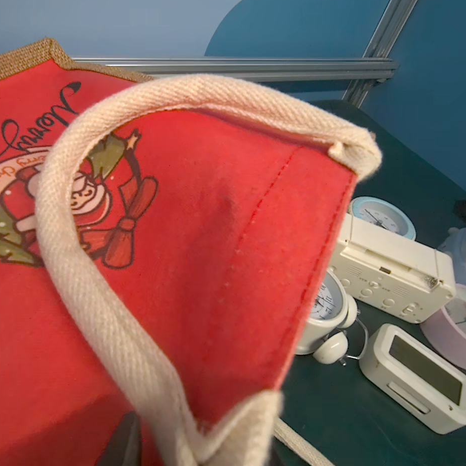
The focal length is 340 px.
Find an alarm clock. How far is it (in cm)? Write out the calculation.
Pixel: (335, 308)
Edges: (317, 359), (343, 290)
Apparent size = √((343 - 317)² + (359 - 290)²) = 74 px
Real size ≈ 6.3 cm
Depth = focal length × real size / apparent size = 340 × 6.3 / 74 = 28.9 cm
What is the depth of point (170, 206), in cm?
12.6
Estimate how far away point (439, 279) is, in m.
0.33
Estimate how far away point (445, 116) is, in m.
0.60
